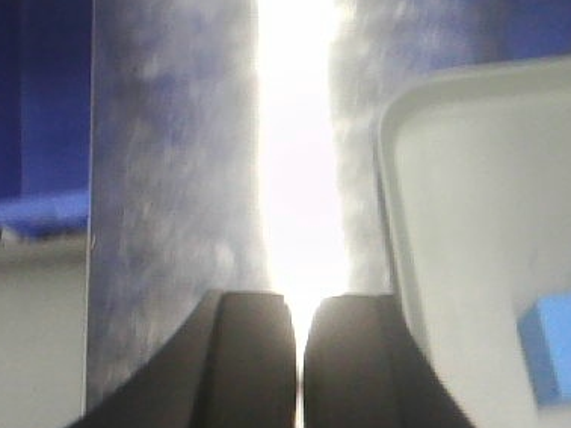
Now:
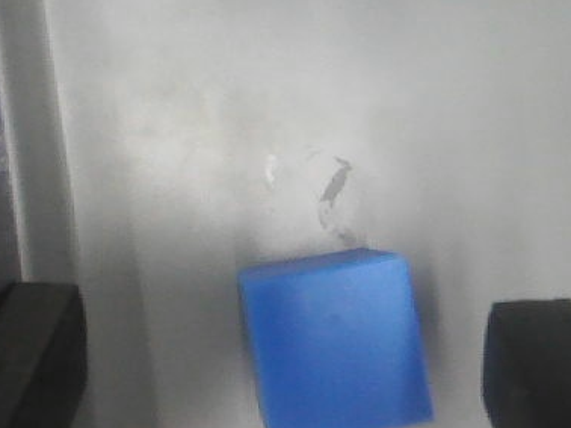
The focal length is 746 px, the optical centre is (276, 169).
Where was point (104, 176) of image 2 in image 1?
[449, 260]
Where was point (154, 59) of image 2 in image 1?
[475, 197]
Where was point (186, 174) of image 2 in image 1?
[497, 262]
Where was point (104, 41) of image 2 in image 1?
[446, 187]
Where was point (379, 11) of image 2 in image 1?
out of view
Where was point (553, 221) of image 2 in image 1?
out of view
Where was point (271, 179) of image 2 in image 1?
[550, 267]
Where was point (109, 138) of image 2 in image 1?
[451, 239]
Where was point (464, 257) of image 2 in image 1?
out of view
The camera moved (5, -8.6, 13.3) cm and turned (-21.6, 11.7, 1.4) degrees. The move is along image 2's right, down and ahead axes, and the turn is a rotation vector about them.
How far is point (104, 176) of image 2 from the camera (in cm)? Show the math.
In image 1: (449, 260)
Lens distortion: small
Without the rotation = (449, 260) rotated by (21.6, -11.7, -1.4) degrees = (293, -28)
Parallax in y = -28 - 176 = -204 px
Pixels from centre = -28 - 169 = -197 px
Depth = (focal length * move down - pixels from centre * move ahead) / parallax = (746 * (-8.6) - (-197) * 13.3) / (-204) = (-6415.6 - (-2620.1)) / (-204) = -3795.5 / (-204) = 18.6 cm
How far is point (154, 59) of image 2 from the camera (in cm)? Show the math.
In image 1: (475, 197)
Lens distortion: small
Without the rotation = (475, 197) rotated by (21.6, -11.7, -1.4) degrees = (320, -95)
Parallax in x = 320 - 154 = 166 px
Pixels from centre = 320 - 276 = 44 px
Depth = (focal length * move right - pixels from centre * move ahead) / parallax = (746 * 5 - 44 * 13.3) / 166 = (3730 - 585.2) / 166 = 3144.8 / 166 = 18.9 cm
